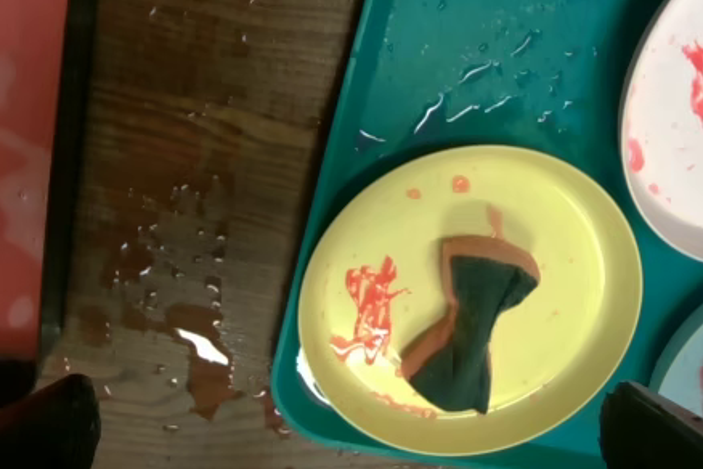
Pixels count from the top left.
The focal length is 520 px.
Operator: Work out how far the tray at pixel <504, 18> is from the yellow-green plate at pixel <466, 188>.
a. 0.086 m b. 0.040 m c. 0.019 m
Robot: a. 0.086 m
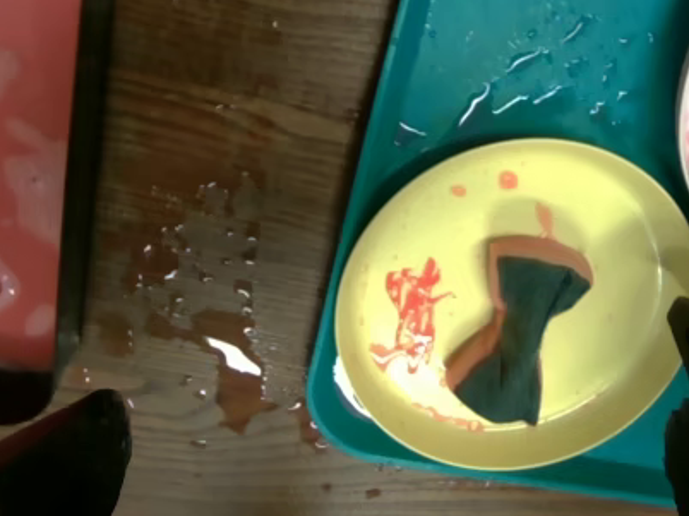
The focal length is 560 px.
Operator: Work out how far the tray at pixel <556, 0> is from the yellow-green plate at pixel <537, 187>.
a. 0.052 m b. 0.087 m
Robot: b. 0.087 m
